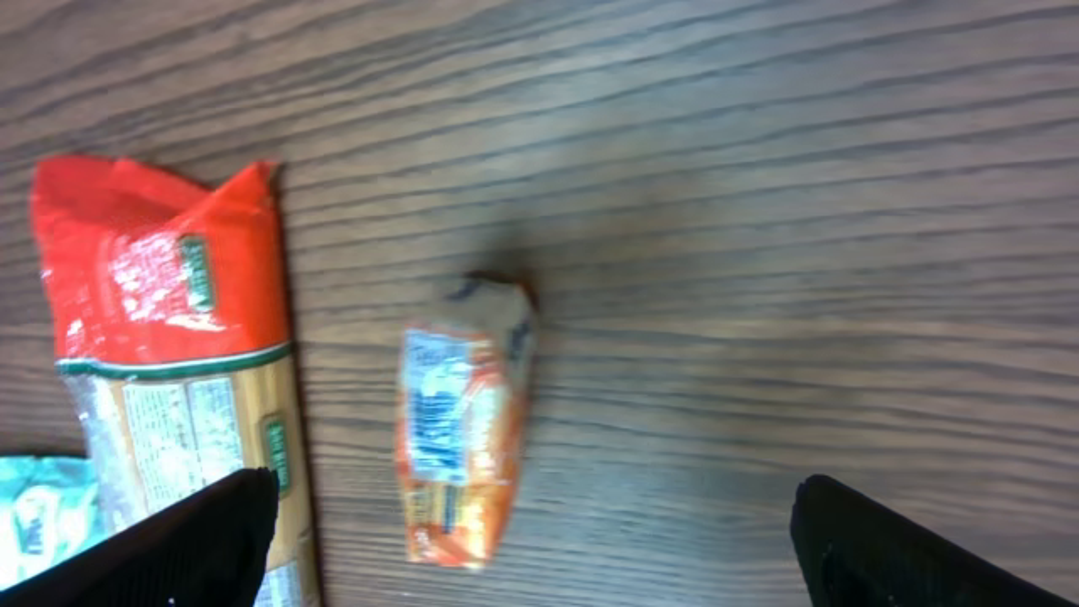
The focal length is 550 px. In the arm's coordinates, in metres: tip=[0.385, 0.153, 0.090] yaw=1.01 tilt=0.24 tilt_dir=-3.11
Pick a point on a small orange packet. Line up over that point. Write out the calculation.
Small orange packet: at (469, 343)
Going straight down, the gripper lands at: (574, 339)
Offset right in the image: about -0.024 m
Offset up in the image: about 0.013 m
Image right, in the arm's axes = (cos(yaw), sin(yaw)) = (cos(1.01), sin(1.01)) = (0.532, 0.847)
Image up, in the arm's axes = (-sin(yaw), cos(yaw)) = (-0.847, 0.532)
Move = offset right * image right + offset up * image up = -0.024 * (0.532, 0.847) + 0.013 * (-0.847, 0.532) = (-0.024, -0.013) m
Goal = tip + move = (0.385, 0.153) + (-0.024, -0.013) = (0.361, 0.140) m
Distance to move = sqrt((-0.024)^2 + (-0.013)^2) = 0.027 m
Lined up to begin with (within 0.02 m)? 0.027 >= 0.02, so no
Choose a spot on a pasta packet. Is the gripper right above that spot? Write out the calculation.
Pasta packet: at (162, 270)
Going straight down, the gripper lands at: (574, 339)
Offset right in the image: about -0.126 m
Offset up in the image: about 0.026 m
Image right, in the arm's axes = (cos(yaw), sin(yaw)) = (cos(1.01), sin(1.01)) = (0.532, 0.847)
Image up, in the arm's axes = (-sin(yaw), cos(yaw)) = (-0.847, 0.532)
Move = offset right * image right + offset up * image up = -0.126 * (0.532, 0.847) + 0.026 * (-0.847, 0.532) = (-0.089, -0.093) m
Goal = tip + move = (0.385, 0.153) + (-0.089, -0.093) = (0.296, 0.060) m
Distance to move = sqrt((-0.089)^2 + (-0.093)^2) = 0.129 m
Lined up (within 0.02 m)? 0.129 >= 0.02, so no
